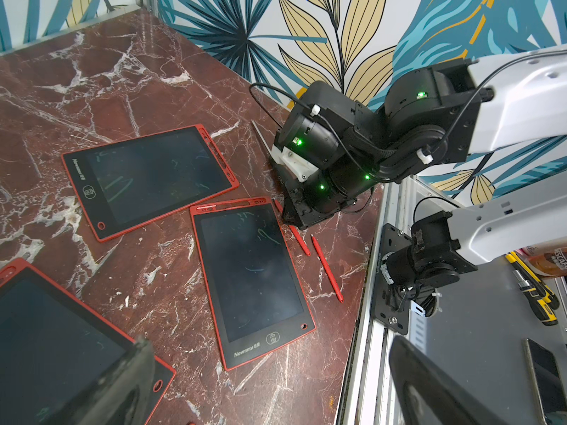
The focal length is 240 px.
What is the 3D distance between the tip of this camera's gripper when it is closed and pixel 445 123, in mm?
212

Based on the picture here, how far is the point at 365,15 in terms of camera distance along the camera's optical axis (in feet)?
1.540

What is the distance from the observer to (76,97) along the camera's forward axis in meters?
0.377

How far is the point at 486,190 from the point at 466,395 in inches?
29.15

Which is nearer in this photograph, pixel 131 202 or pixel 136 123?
pixel 131 202

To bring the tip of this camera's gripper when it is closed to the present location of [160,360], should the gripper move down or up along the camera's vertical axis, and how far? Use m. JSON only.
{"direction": "down", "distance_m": 0.111}

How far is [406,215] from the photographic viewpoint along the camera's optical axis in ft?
1.889

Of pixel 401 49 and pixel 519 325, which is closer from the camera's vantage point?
pixel 401 49

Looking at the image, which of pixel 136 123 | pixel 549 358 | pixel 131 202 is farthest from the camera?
pixel 549 358

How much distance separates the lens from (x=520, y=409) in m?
0.447

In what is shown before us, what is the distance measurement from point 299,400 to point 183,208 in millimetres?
303

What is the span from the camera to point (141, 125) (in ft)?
1.325

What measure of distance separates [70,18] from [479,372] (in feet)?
3.302

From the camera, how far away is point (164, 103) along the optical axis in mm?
445

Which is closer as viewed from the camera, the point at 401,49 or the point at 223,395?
the point at 223,395

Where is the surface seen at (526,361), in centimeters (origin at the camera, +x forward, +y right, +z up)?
(50.4, 48.4, -28.0)

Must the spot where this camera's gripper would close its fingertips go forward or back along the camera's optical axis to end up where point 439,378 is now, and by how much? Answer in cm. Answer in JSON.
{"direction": "back", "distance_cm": 2.2}

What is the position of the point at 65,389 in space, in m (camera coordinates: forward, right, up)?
(0.230, -0.222, -0.169)

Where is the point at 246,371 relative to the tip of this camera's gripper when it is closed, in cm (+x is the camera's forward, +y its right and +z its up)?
(21.2, -4.4, -14.3)

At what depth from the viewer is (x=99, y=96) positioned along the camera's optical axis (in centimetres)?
39.5

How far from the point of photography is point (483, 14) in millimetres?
418

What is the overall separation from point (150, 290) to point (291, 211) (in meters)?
0.211

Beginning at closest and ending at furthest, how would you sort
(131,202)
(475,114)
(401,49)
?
(475,114)
(131,202)
(401,49)

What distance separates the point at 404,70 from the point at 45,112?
65.4cm

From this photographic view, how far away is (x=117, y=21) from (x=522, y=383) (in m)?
1.063

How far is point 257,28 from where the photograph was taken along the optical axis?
0.550 meters

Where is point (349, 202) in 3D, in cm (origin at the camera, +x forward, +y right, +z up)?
(31.4, 8.5, 1.3)
